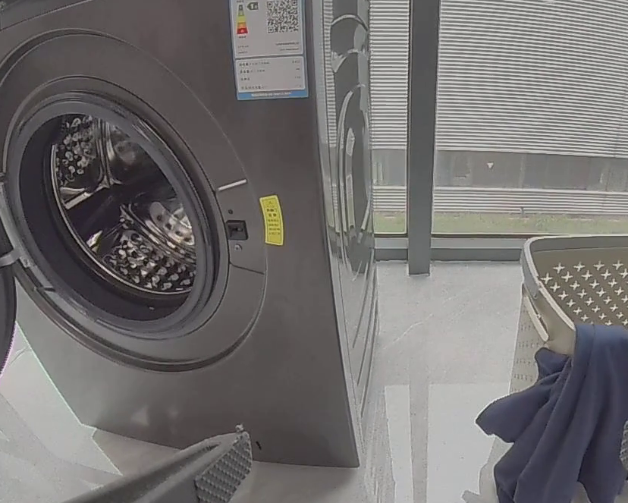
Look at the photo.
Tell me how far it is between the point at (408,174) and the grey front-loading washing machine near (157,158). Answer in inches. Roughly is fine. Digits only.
29

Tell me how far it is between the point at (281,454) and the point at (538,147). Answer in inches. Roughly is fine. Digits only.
42

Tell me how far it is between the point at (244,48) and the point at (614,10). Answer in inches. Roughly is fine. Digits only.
44

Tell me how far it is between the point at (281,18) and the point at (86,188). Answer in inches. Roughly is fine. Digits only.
25

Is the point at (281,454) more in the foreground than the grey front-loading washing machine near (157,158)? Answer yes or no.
No

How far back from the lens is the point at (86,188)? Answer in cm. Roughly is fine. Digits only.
77

